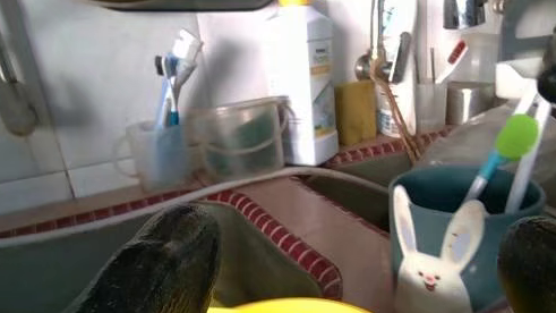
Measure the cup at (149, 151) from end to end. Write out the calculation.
Real size ≈ 9.0 cm
Opposite edges: (145, 121), (155, 190)
Apparent size = √((155 - 145)² + (190 - 121)²) = 70 px
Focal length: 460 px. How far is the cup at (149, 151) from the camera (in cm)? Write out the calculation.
Distance = focal length × real size / apparent size = 460 × 9.0 / 70 = 59.1 cm
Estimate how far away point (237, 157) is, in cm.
54.3
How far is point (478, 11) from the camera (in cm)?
56.0
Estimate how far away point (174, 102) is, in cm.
53.0
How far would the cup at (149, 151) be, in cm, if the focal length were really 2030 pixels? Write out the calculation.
Distance = focal length × real size / apparent size = 2030 × 9.0 / 70 = 261.0 cm
